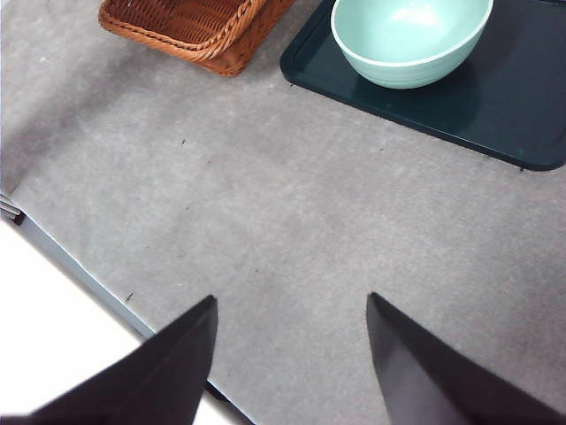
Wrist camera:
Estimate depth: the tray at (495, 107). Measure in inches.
12.4 inches, roughly.

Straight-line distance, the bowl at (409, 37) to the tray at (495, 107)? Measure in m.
Just about 0.105 metres.

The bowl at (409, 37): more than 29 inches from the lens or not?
no

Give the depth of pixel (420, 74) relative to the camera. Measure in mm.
Maybe 299 millimetres.

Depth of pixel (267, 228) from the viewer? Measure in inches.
Around 13.2 inches.

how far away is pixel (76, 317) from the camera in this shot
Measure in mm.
I'd estimate 352 millimetres.

